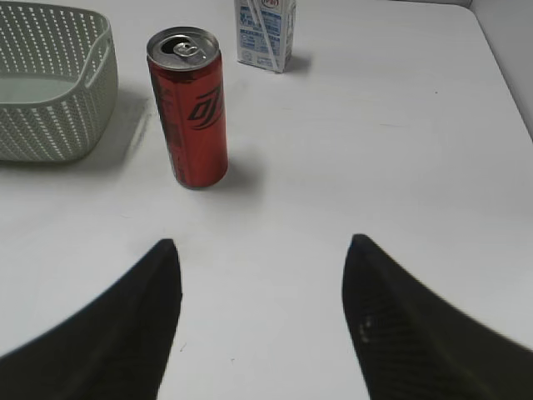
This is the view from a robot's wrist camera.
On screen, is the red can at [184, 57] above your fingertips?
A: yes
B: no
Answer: A
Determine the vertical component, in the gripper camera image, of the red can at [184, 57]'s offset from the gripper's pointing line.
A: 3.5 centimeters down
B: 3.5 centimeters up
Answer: B
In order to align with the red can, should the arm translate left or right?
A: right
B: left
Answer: B
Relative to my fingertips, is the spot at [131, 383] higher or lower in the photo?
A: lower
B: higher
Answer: A
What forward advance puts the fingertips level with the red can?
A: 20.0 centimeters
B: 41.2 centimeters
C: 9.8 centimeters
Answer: A
